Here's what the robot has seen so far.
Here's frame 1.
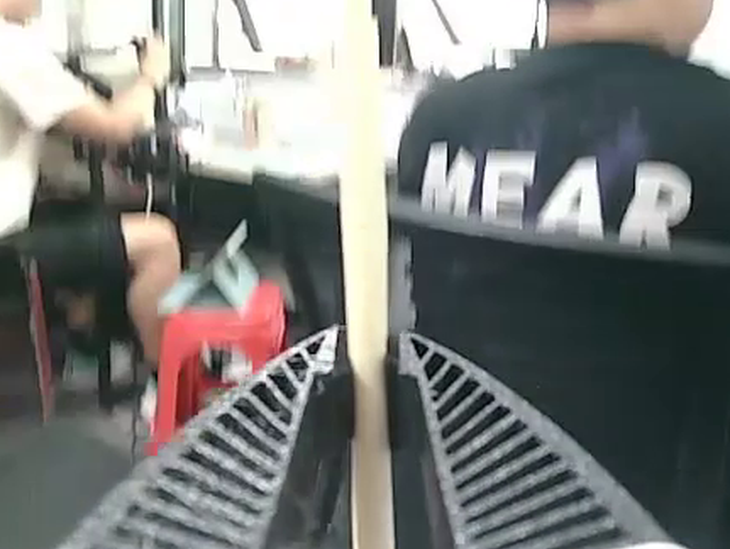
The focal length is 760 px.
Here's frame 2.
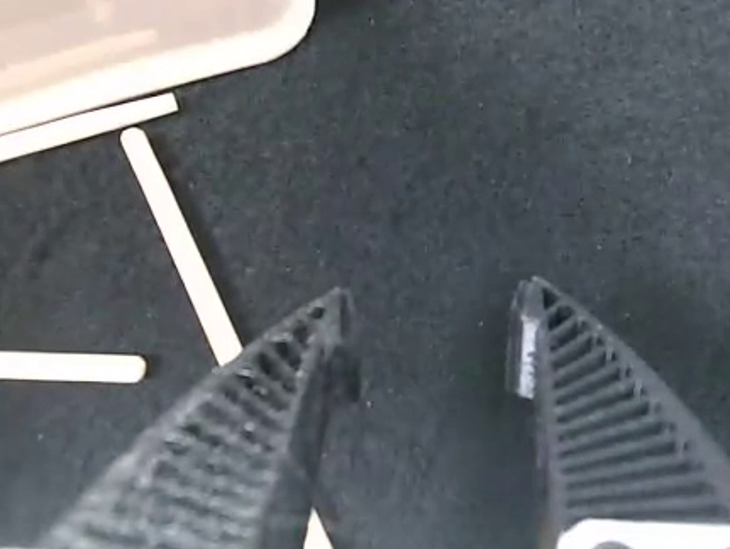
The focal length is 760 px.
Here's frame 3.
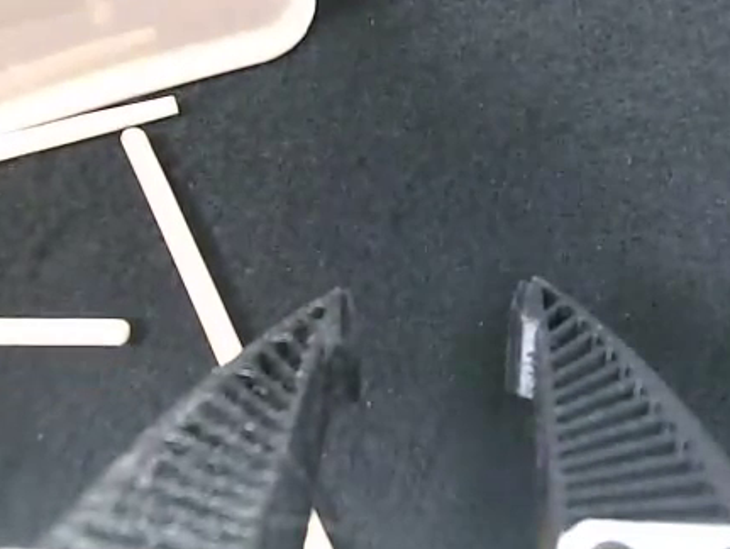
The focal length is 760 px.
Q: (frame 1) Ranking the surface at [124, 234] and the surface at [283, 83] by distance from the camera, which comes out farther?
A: The surface at [283, 83] is deeper.
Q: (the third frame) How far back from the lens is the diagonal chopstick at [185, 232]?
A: It's 18.4 centimeters away.
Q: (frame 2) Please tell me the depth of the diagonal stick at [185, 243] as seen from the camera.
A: Depth: 18.3 centimeters.
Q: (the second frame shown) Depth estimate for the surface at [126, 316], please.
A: Maybe 18.0 centimeters.
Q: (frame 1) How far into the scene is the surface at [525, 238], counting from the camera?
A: Maybe 51.9 centimeters.
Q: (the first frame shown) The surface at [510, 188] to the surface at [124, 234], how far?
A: approx 133.2 centimeters
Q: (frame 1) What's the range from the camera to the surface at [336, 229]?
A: Maybe 61.0 centimeters.
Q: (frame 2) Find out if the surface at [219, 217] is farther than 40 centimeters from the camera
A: No
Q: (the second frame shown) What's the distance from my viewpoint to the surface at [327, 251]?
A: Depth: 18.1 centimeters.
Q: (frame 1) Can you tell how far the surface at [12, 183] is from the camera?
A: 172.2 centimeters.
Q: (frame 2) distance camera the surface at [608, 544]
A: Around 7.8 centimeters.
